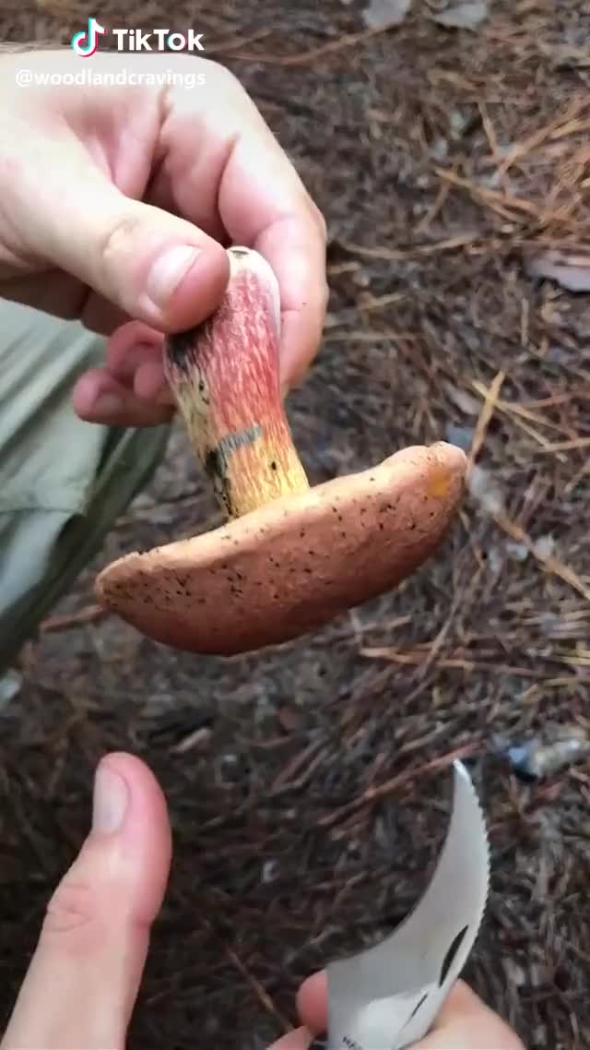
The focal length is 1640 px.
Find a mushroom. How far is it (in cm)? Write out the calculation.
Position in the image: (272, 500)
Endpoints: (253, 251), (281, 641)
Size in the image = sqrt((281 - 253)^2 + (641 - 251)^2) = 391 px
Physical size ≈ 10.1 cm
Depth = focal length * physical size / size in the image = 1640 * 10.1 / 391 = 42.4 cm
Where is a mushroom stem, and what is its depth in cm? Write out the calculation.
Position in the image: (237, 390)
Endpoints: (229, 250), (246, 512)
Size in the image = sqrt((246 - 229)^2 + (512 - 250)^2) = 263 px
Physical size ≈ 7.3 cm
Depth = focal length * physical size / size in the image = 1640 * 7.3 / 263 = 45.5 cm
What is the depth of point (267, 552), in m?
0.405
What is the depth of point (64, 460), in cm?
58.1
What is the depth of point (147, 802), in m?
0.482
